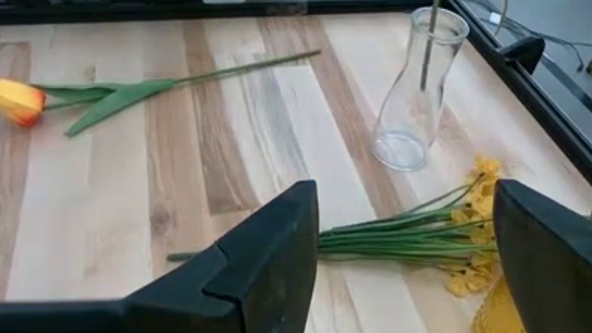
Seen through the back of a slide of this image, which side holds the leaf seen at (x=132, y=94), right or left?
Right.
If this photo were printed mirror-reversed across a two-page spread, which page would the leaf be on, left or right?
Right.
